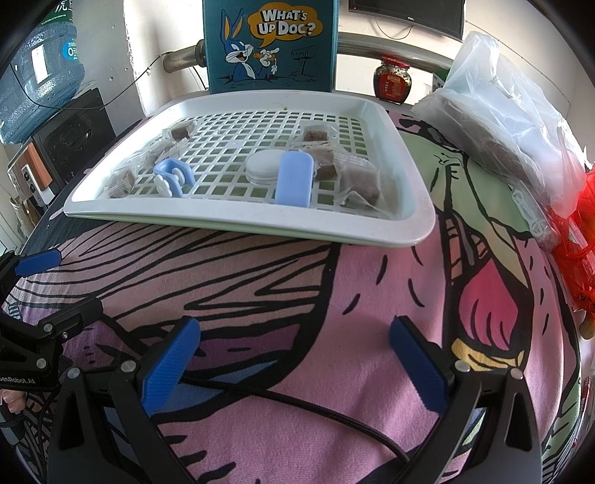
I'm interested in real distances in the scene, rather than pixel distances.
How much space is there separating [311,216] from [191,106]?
0.31 m

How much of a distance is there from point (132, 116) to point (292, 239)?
21.86 inches

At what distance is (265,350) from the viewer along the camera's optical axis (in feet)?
0.35

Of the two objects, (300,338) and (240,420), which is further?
(300,338)

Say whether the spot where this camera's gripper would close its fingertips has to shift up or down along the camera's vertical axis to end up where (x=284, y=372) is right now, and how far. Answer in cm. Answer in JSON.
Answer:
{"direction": "down", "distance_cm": 2.2}

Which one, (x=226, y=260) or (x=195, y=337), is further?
(x=226, y=260)

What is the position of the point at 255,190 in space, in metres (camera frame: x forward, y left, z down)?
(0.160, 0.029, -0.044)

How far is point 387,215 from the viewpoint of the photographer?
5.73 inches

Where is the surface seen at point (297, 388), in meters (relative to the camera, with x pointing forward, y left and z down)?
(0.095, -0.001, 0.065)

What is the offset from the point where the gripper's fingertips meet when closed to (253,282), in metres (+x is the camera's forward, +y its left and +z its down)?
(0.001, 0.025, -0.019)

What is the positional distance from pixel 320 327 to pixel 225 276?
0.06 m

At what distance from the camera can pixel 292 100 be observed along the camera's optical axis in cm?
26.1

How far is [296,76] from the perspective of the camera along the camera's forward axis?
34.1 cm

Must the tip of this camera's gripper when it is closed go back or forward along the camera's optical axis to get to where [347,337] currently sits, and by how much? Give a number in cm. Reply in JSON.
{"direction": "back", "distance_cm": 1.9}

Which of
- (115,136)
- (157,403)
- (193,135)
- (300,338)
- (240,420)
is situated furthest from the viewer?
(115,136)

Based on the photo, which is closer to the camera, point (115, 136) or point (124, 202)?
point (124, 202)

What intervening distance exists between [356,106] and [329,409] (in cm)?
31.8

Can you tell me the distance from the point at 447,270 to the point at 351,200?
0.09 m

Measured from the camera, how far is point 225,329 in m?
0.11

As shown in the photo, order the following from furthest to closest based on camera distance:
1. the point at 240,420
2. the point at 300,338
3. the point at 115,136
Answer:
the point at 115,136 → the point at 300,338 → the point at 240,420

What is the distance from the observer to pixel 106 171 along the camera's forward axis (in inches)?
7.05

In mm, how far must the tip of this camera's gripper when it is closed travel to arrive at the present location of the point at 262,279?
28

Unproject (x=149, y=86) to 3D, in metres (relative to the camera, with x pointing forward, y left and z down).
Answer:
(0.356, 0.349, -0.396)

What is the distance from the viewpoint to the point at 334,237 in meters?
0.11

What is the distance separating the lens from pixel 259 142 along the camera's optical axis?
209 mm

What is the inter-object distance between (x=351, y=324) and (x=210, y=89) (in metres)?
0.50

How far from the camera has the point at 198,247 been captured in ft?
0.48
